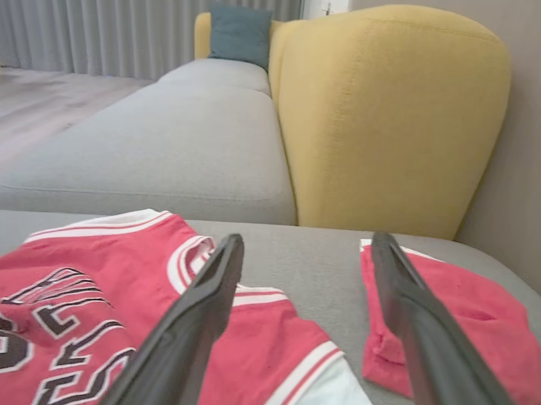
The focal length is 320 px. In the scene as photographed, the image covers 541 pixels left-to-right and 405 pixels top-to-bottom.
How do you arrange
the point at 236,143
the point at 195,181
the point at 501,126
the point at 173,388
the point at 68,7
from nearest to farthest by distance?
the point at 173,388 < the point at 501,126 < the point at 195,181 < the point at 236,143 < the point at 68,7

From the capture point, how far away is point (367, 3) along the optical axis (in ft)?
4.259

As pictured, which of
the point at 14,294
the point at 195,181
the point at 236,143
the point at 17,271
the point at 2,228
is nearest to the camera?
the point at 14,294

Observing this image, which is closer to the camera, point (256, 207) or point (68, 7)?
point (256, 207)

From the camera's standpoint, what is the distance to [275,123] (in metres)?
1.083

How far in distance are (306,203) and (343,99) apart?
0.683ft

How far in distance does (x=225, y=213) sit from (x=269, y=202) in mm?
88

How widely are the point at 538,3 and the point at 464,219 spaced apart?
377 mm

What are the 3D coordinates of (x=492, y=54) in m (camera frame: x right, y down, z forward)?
(0.330, -0.223, 0.449)

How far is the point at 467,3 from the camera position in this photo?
0.644m

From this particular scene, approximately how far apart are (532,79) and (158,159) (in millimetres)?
670

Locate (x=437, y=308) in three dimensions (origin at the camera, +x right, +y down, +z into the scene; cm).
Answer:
(4.0, 2.5, 7.1)

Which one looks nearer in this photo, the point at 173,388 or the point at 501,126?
the point at 173,388

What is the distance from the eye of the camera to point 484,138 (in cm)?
49.1

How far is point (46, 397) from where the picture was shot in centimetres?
19.8

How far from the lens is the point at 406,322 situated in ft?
0.243

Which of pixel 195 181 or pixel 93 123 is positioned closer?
pixel 195 181

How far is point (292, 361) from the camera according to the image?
243mm

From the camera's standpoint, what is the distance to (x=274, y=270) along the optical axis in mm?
351

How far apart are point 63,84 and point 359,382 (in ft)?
11.331

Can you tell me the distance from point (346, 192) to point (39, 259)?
0.416 meters

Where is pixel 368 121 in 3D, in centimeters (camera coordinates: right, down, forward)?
(14.9, -12.3, 47.9)

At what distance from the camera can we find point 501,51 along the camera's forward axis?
1.487ft
